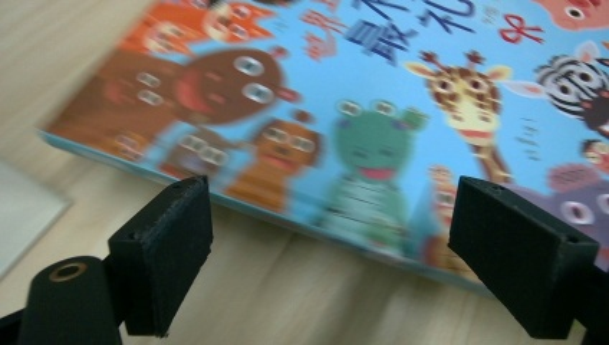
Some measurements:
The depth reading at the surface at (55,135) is 0.113 meters.
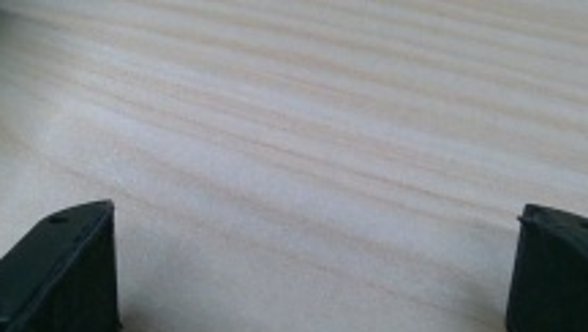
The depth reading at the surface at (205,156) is 0.122 meters.
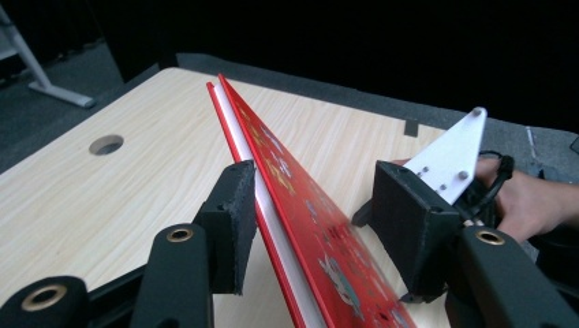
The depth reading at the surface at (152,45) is 1.480 meters.
